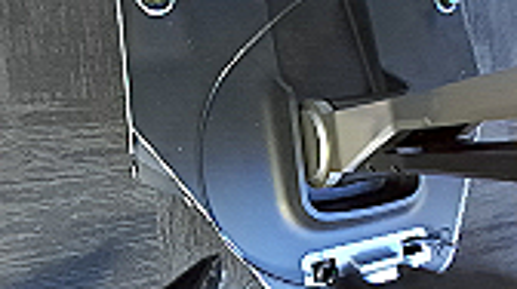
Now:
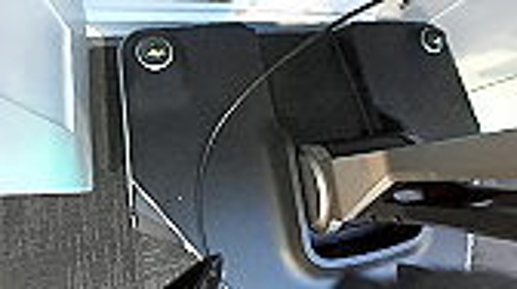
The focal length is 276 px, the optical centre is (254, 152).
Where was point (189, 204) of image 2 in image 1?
[189, 155]
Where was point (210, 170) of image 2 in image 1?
[211, 123]
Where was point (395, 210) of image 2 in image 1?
[395, 161]
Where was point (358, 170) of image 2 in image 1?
[361, 120]
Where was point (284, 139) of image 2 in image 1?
[287, 94]
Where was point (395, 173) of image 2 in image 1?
[399, 121]
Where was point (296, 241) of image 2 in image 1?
[294, 192]
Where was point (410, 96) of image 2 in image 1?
[418, 57]
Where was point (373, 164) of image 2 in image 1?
[377, 113]
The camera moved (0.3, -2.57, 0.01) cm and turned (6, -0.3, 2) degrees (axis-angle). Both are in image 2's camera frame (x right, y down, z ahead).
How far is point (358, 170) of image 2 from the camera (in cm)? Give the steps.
Match in image 1: (361, 120)
Lens distortion: small
Without the rotation = (361, 120) rotated by (-6, 0.3, -2) degrees = (361, 145)
Parallax in y = 145 - 170 = -25 px
Pixels from centre = 145 - 152 = -7 px
Depth = (focal length * move down - pixels from centre * move ahead) / parallax = (276 * (-2.57) - (-7) * 0.01) / (-25) = (-709.32 - (-0.07)) / (-25) = -709.25 / (-25) = 28.4 cm
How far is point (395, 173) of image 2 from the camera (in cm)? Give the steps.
Match in image 1: (399, 121)
Lens distortion: small
Without the rotation = (399, 121) rotated by (-6, 0.3, -2) degrees = (399, 145)
Parallax in y = 145 - 173 = -28 px
Pixels from centre = 145 - 152 = -7 px
Depth = (focal length * move down - pixels from centre * move ahead) / parallax = (276 * (-2.57) - (-7) * 0.01) / (-28) = (-709.32 - (-0.07)) / (-28) = -709.25 / (-28) = 25.3 cm
